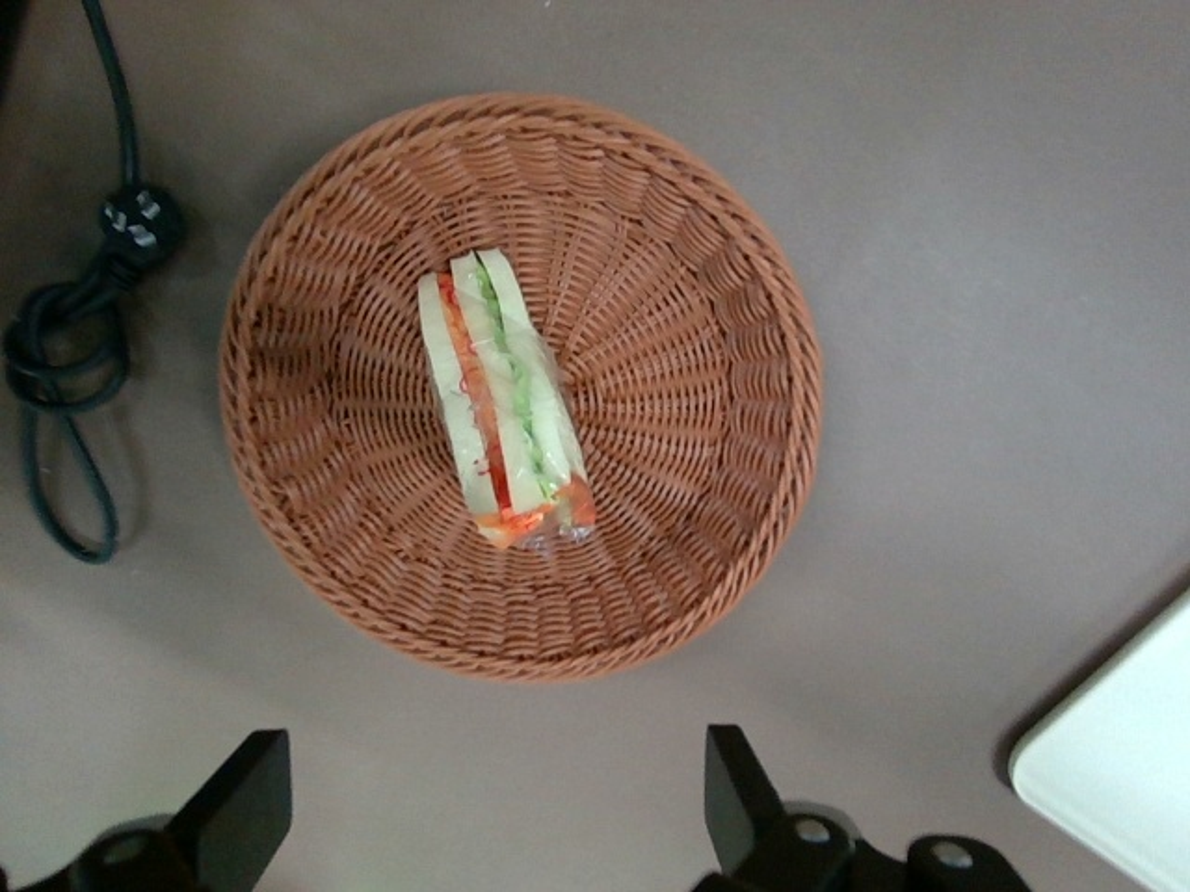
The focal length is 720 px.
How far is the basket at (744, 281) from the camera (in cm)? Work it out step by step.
True size ~ 29.1 cm
Edge pixels: (306, 174), (735, 603)
Size in pixels = sqrt((735 - 306)**2 + (603 - 174)**2) = 607 px
Distance from the camera = focal length * true size / size in pixels = 720 * 29.1 / 607 = 34.5 cm
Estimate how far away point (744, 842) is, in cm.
11.5
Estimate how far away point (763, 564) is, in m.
0.370
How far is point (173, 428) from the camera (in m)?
0.415
